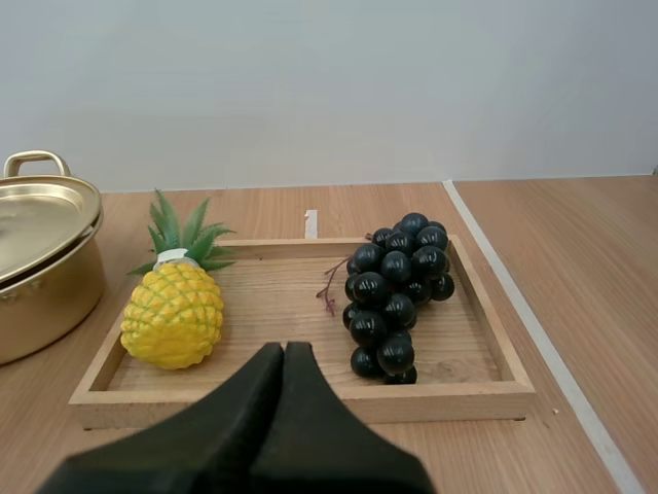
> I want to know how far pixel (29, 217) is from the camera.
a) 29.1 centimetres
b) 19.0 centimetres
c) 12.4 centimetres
a) 29.1 centimetres
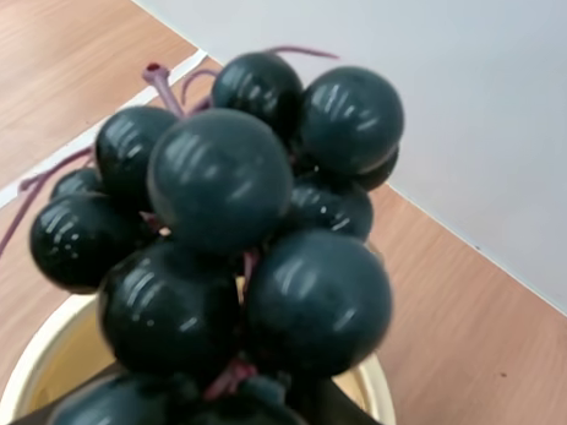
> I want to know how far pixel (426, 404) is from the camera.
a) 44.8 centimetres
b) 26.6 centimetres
b) 26.6 centimetres
